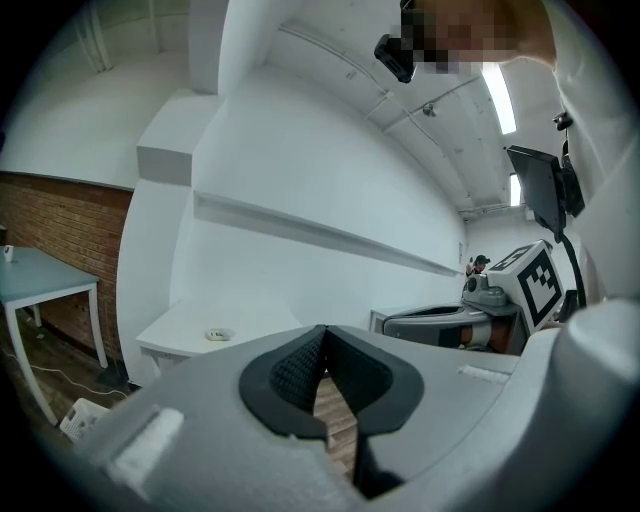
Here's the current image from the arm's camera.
In this image, the depth of the soap near (218,333) is roughly 0.540 meters.
The camera's distance to the spot at pixel (190,188) comes out to 0.687 meters.
Relative to the camera, the spot at pixel (295,158) sits at a depth of 1.037 meters.
